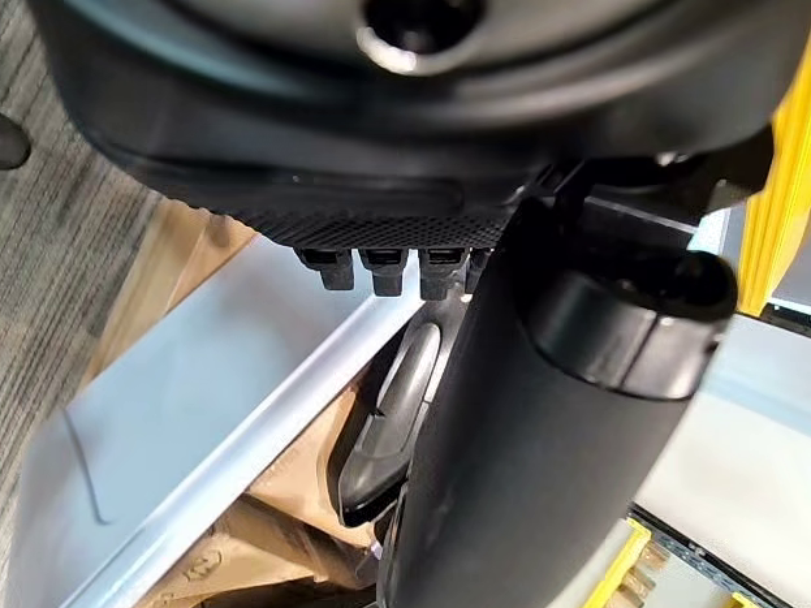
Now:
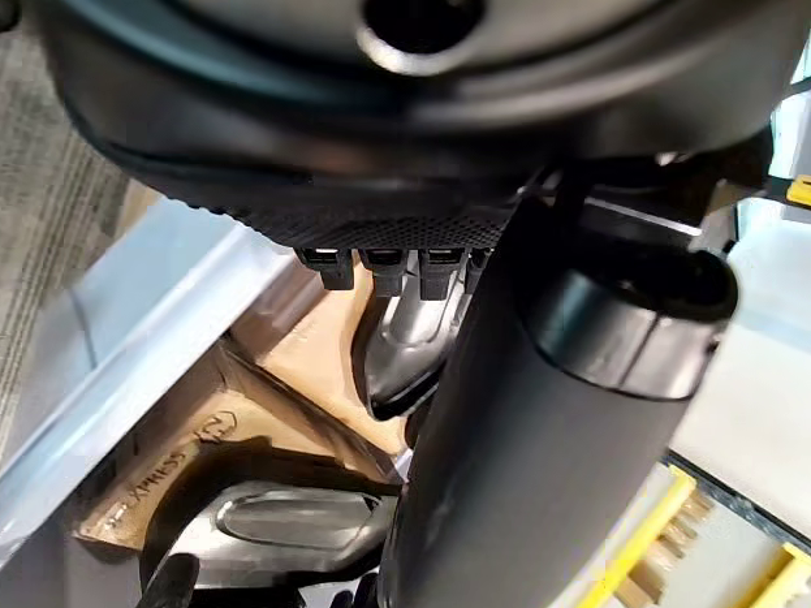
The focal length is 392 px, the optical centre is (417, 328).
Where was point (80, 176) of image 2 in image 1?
[72, 286]
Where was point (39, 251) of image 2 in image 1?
[26, 355]
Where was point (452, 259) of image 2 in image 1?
on the gripper
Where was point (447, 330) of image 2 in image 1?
[413, 440]
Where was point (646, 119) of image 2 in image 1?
on the gripper
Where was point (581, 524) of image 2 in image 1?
on the gripper
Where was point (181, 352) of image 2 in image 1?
[193, 526]
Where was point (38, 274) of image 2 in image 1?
[23, 376]
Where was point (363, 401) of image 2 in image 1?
[337, 511]
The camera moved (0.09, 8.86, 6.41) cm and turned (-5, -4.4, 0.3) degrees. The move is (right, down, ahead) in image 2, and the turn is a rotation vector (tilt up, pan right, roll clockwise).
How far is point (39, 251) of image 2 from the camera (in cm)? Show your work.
Match in image 1: (26, 355)
Lens distortion: small
Corrected for the turn = (26, 355) rotated by (5, 4.4, -0.3) degrees = (83, 322)
Disparity in y = 322 - 251 = 71 px
Pixels from centre = 322 - 328 = -6 px
Depth = (focal length · move down - pixels from centre · move ahead) / disparity = (392 · 8.86 - (-6) · 6.41) / 71 = (3473.12 - (-38.46)) / 71 = 3511.58 / 71 = 49.5 cm
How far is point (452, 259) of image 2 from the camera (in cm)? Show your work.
Match in image 1: it moves with the camera, so can't triangulate
Depth ≈ 13.5 cm
